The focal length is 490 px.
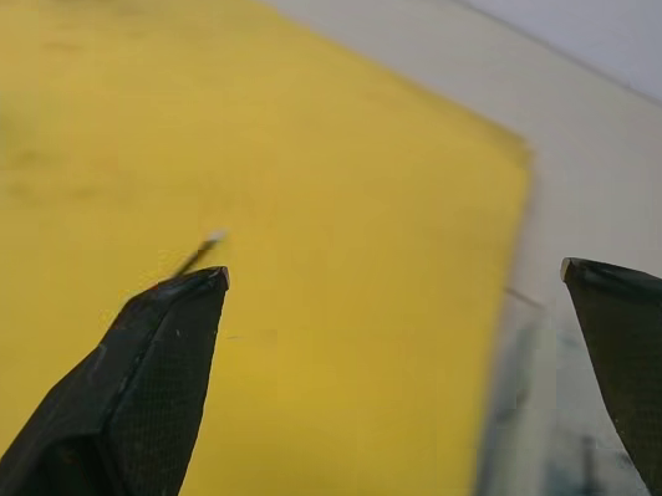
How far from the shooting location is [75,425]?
0.195 ft

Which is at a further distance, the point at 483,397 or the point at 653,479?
the point at 483,397

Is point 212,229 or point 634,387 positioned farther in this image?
point 212,229

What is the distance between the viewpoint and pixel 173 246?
23.3 cm

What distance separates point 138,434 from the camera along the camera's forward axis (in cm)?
6.6

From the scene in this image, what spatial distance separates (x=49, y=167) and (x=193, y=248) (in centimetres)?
8.4

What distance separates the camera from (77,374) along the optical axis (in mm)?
66

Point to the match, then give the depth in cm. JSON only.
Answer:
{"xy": [202, 255], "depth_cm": 23.4}

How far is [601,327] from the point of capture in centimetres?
8.8

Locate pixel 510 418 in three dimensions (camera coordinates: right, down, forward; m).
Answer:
(0.081, 0.077, 0.218)

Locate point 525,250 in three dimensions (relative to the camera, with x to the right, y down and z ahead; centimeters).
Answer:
(12.9, 0.2, 31.5)

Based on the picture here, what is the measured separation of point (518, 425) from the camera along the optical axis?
0.676 ft

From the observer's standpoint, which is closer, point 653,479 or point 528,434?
point 653,479

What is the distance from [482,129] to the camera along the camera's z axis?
369 mm

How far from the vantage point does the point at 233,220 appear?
251 mm

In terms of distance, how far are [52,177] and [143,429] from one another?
0.213 m

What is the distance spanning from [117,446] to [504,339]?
0.235m
